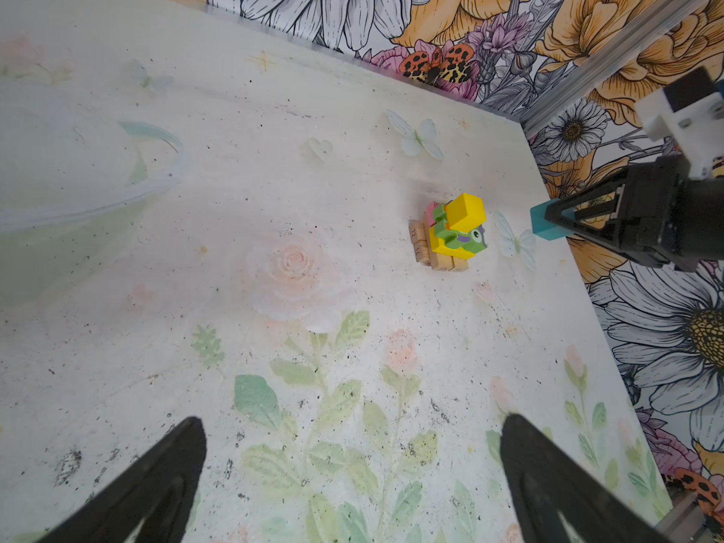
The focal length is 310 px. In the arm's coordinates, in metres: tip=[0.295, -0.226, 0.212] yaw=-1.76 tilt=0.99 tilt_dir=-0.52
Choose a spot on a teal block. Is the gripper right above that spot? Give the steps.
Teal block: at (545, 229)
Where the gripper would land: (245, 428)
Offset right in the image ≈ 0.253 m
Offset up in the image ≈ 0.171 m
Image right, in the arm's axes = (cos(yaw), sin(yaw)) = (cos(-1.76), sin(-1.76)) = (-0.188, -0.982)
Image up, in the arm's axes = (-sin(yaw), cos(yaw)) = (0.982, -0.188)
Move = offset right × image right + offset up × image up = 0.253 × (-0.188, -0.982) + 0.171 × (0.982, -0.188) = (0.120, -0.281) m
Target = tip + move = (0.295, -0.226) + (0.120, -0.281) = (0.415, -0.507) m
Length of the move = √(0.120² + (-0.281)²) = 0.306 m
Lined up (within 0.02 m)? 0.306 ≥ 0.02, so no
